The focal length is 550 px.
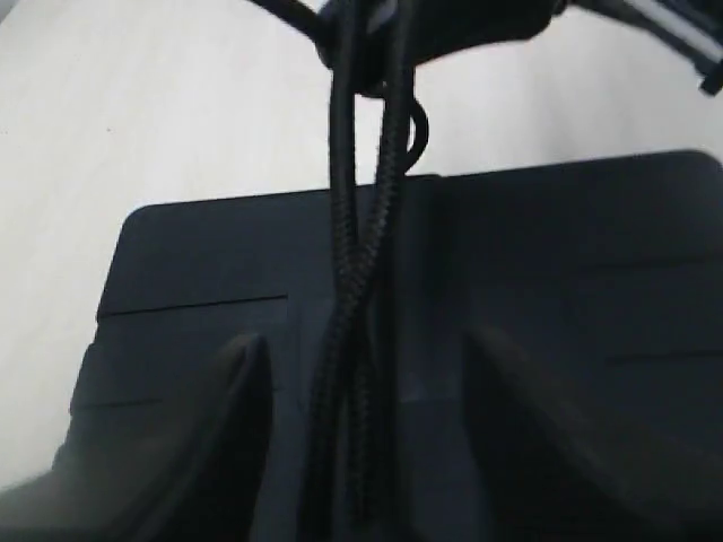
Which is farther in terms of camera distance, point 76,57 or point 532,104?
point 76,57

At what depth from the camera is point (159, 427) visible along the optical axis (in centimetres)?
7.9

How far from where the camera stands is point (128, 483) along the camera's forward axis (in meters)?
0.063

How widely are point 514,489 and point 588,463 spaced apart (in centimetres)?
1.9

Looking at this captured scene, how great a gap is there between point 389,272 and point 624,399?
91 mm

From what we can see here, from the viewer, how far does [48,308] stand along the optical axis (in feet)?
1.044

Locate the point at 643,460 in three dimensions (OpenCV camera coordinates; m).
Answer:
(0.033, 0.025, 0.065)

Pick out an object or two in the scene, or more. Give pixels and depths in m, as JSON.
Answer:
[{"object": "case", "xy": [599, 248], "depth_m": 0.211}]

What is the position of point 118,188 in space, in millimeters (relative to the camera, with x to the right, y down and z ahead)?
(-162, -39, 374)

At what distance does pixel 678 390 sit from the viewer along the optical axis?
0.175m

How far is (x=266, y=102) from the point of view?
1.354ft

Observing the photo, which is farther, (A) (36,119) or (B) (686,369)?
(A) (36,119)

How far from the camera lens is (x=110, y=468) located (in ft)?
0.223

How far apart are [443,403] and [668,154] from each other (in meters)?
0.145

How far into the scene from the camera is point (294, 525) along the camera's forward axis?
0.553ft

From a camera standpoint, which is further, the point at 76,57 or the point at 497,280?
the point at 76,57

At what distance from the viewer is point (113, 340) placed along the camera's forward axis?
217 mm

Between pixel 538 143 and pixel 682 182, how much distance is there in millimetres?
128
